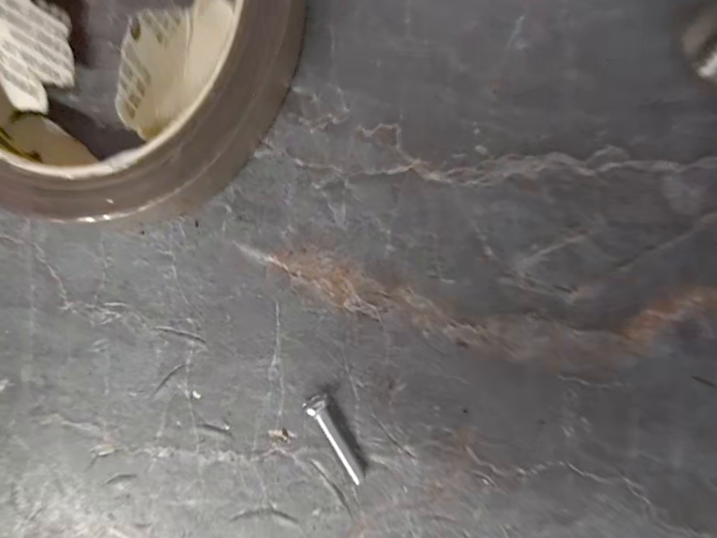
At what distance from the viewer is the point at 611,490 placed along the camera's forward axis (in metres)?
0.15

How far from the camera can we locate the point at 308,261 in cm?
15.6

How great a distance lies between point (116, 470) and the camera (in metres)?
0.16

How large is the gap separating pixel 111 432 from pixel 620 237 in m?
0.13

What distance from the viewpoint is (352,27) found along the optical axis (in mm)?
157

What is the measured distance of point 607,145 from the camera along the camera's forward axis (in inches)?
6.08

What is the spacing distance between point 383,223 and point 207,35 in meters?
0.06

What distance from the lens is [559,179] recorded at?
155 millimetres

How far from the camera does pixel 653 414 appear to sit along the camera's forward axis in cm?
15.2

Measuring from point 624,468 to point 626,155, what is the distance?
0.07 m

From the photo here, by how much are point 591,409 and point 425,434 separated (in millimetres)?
39

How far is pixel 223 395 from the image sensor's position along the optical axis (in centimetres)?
15.6

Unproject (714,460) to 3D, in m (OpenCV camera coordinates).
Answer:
(0.082, 0.043, 0.152)

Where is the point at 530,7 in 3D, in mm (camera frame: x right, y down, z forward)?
(38, -54, 156)
